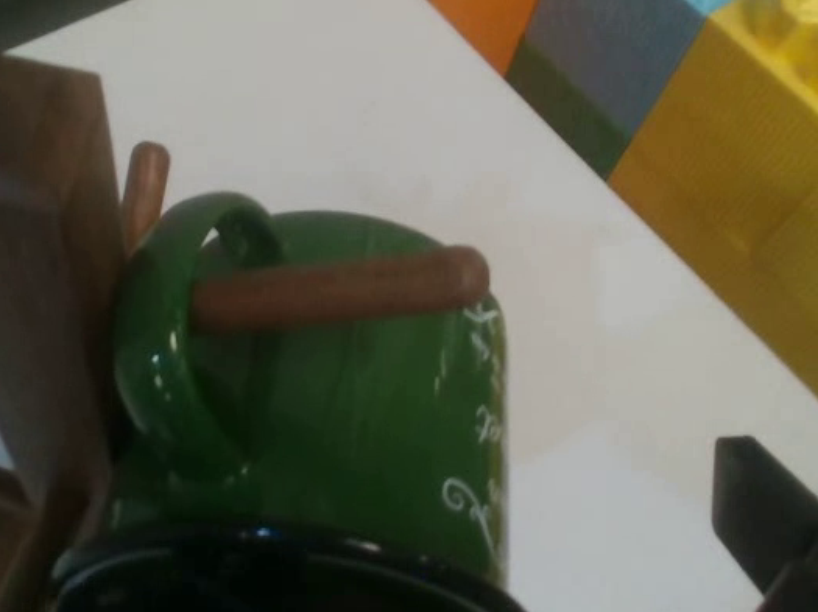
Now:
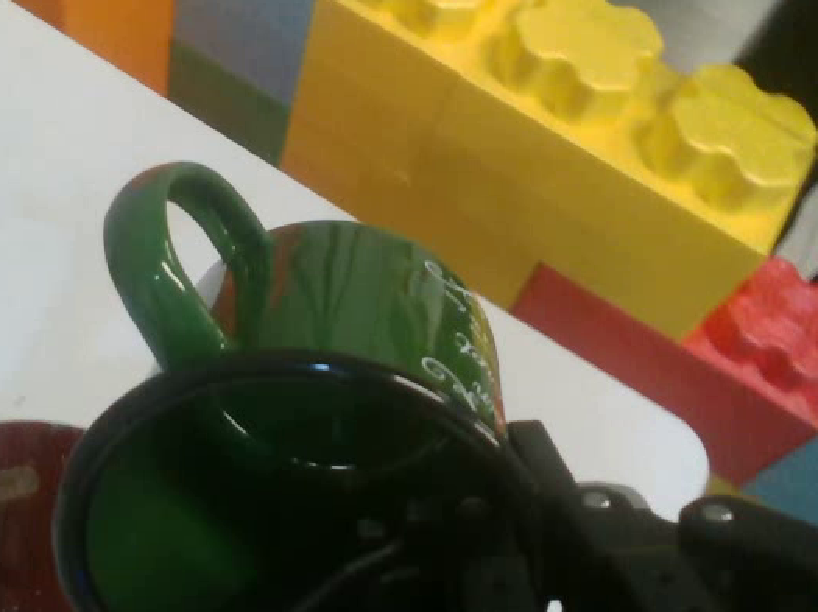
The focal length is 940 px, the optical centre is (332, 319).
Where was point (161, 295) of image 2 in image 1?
moved
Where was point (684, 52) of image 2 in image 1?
out of view
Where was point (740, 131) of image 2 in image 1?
out of view
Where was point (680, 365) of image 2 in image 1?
out of view
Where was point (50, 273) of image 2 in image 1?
hidden
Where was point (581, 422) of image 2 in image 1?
out of view
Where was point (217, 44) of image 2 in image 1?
[571, 51]
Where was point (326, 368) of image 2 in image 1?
out of view
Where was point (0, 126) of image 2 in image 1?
[355, 99]
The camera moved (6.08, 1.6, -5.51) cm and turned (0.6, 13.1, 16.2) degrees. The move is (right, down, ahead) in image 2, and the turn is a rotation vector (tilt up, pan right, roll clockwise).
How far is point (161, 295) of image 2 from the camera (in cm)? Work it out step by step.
Match in image 1: it moved, so can't triangulate
Depth ≈ 14.5 cm
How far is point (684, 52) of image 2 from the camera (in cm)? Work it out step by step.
Match in image 1: out of view, so can't triangulate
Depth ≈ 116.6 cm
